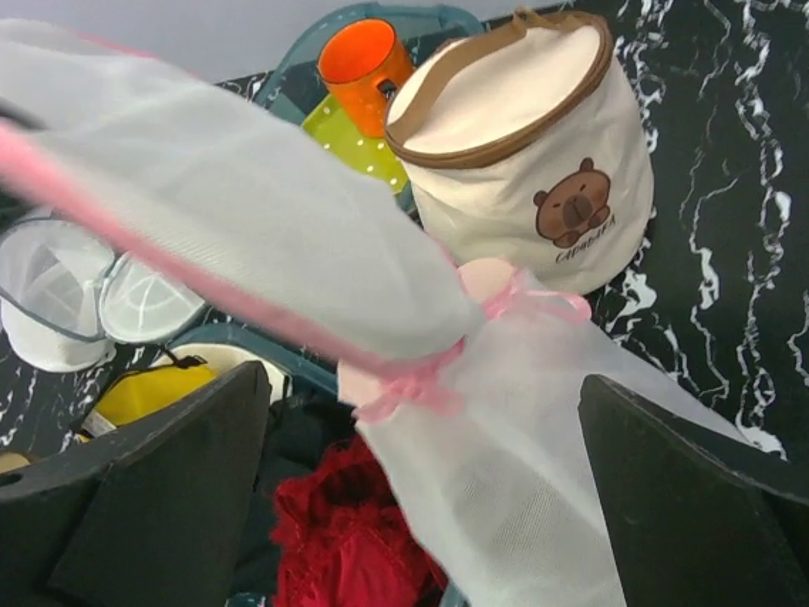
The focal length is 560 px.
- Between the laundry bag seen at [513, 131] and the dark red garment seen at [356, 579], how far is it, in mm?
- Roughly 309 millimeters.
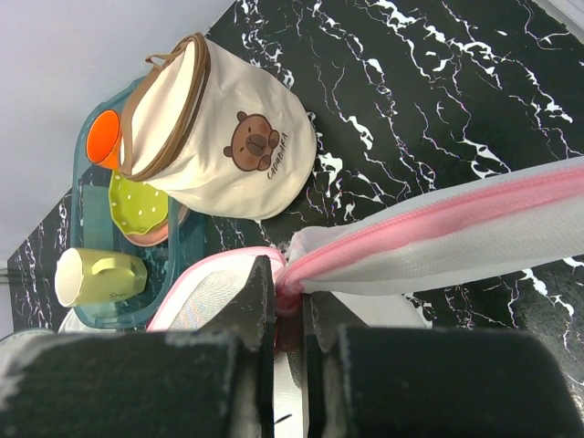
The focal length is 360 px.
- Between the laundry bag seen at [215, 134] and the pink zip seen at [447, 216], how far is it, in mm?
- Roughly 300 millimeters.
